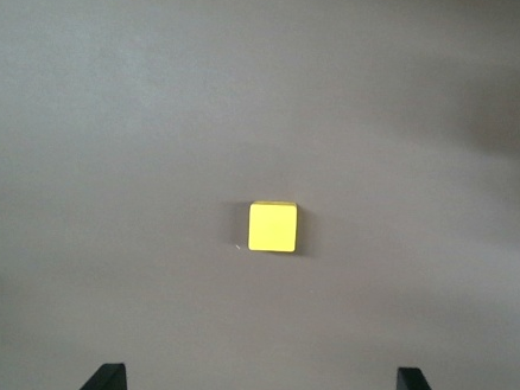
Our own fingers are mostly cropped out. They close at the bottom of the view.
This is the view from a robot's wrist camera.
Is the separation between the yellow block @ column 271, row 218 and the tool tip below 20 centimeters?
No.
